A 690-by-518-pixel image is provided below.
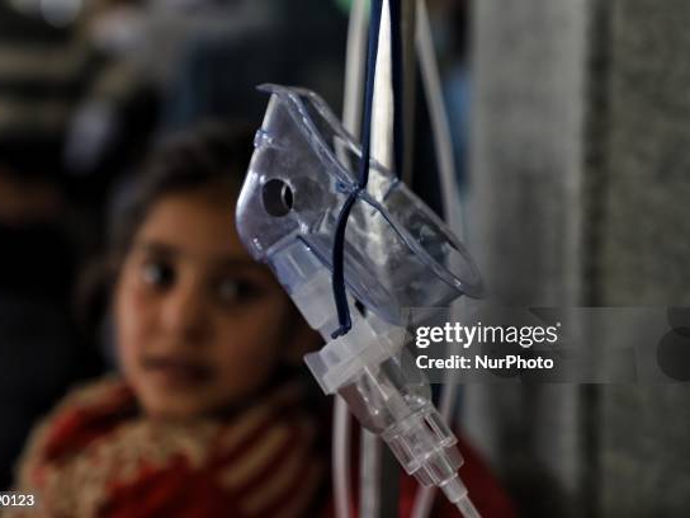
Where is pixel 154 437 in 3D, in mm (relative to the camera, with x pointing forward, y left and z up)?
(863, 167, -156)

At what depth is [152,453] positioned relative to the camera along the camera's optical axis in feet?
2.78

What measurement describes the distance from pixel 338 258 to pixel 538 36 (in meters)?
0.42

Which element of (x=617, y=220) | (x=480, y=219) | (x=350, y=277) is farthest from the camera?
(x=480, y=219)

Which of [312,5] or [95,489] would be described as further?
[312,5]

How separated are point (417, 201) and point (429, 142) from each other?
46 centimetres

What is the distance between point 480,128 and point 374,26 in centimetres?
50

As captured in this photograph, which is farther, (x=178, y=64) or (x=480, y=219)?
(x=178, y=64)

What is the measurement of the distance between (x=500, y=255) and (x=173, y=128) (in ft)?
2.96

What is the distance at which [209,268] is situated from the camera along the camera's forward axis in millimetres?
825

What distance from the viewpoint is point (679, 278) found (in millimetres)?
737

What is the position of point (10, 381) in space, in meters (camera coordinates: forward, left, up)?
(1.46, 0.50, -0.18)

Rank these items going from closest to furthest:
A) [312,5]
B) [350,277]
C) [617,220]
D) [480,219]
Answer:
1. [350,277]
2. [617,220]
3. [480,219]
4. [312,5]

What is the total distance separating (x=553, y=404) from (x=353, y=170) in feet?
1.12

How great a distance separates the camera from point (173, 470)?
83 centimetres

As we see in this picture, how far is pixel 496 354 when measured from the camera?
58 centimetres

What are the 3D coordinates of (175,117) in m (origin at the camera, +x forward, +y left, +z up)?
(1.78, 0.30, 0.25)

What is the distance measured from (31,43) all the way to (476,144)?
1069mm

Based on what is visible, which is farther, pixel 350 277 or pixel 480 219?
pixel 480 219

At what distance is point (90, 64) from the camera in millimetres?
1906

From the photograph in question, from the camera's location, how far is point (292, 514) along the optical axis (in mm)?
849

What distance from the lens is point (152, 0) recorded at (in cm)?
229

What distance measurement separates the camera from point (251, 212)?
559mm
